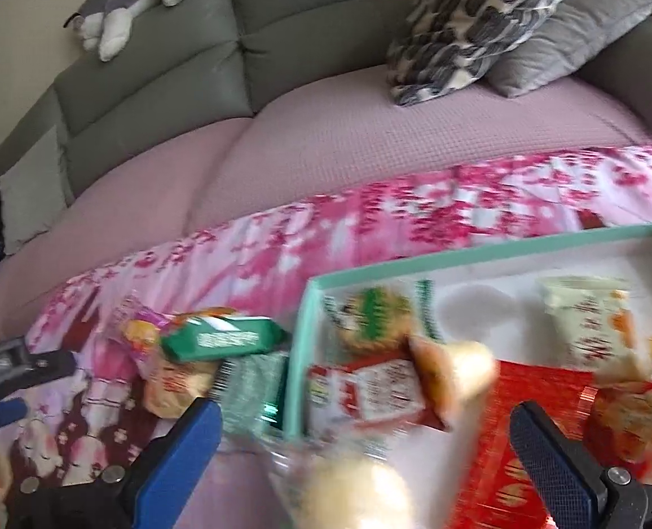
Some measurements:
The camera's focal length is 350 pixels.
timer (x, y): Timer not found.
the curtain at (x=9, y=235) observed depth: No curtain in this image.
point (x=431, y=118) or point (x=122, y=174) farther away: Point (x=122, y=174).
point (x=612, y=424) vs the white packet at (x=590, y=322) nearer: Point (x=612, y=424).
